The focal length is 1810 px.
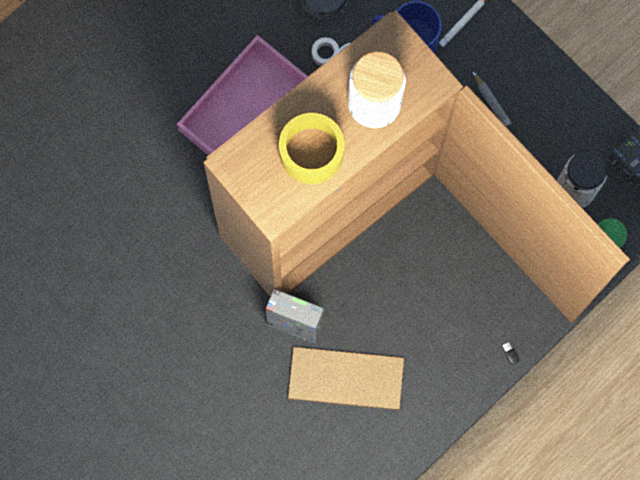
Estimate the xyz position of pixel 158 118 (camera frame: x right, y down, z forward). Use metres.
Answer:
(-0.290, -0.218, 3.249)

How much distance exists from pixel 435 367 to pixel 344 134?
0.62 m

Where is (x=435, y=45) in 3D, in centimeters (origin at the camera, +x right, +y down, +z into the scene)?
(20.6, -34.7, 322.6)

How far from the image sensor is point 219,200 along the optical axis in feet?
9.35

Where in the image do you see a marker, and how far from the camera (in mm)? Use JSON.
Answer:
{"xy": [492, 101], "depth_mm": 3245}

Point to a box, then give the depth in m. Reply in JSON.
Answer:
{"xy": [294, 316], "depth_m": 3.001}

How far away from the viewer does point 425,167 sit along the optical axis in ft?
10.54

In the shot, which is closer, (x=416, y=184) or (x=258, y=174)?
(x=258, y=174)

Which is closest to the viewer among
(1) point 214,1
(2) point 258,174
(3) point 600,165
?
(2) point 258,174

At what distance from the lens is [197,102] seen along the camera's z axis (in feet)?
10.54

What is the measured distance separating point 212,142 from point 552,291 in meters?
0.66

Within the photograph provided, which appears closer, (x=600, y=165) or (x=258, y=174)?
(x=258, y=174)

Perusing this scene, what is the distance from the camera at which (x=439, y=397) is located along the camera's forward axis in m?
3.15

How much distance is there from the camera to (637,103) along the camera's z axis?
3.92m

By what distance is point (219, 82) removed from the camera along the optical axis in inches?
126.89

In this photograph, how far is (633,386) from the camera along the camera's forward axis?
3.80 metres

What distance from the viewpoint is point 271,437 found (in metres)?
3.13

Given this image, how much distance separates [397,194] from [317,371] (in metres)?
0.35

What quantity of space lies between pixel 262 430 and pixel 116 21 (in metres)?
0.79
